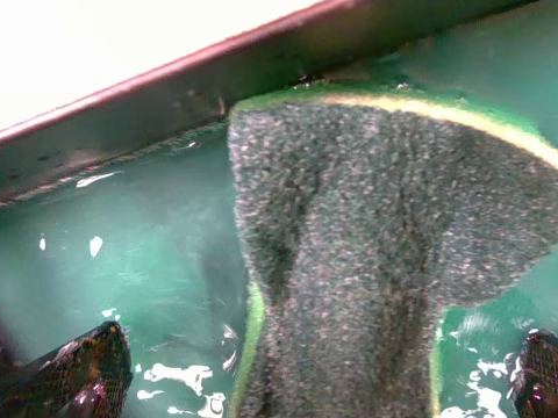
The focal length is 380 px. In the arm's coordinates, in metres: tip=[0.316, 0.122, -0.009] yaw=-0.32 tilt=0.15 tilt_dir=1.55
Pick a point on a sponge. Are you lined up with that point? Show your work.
Sponge: at (407, 193)
Spot straight below the gripper: (313, 343)
Error right in the image ~ 0.020 m
Error up in the image ~ 0.041 m
Image right, in the arm's axes = (cos(yaw), sin(yaw)) = (cos(-0.32), sin(-0.32)) = (0.949, -0.315)
Image up, in the arm's axes = (-sin(yaw), cos(yaw)) = (0.315, 0.949)
Move = error right * image right + error up * image up = 0.020 * (0.949, -0.315) + 0.041 * (0.315, 0.949) = (0.032, 0.033) m
New position = tip + move = (0.316, 0.122) + (0.032, 0.033) = (0.348, 0.155) m
Length of the move = sqrt(0.032**2 + 0.033**2) = 0.046 m
Lined up (within 0.02 m)? 0.046 >= 0.02, so no
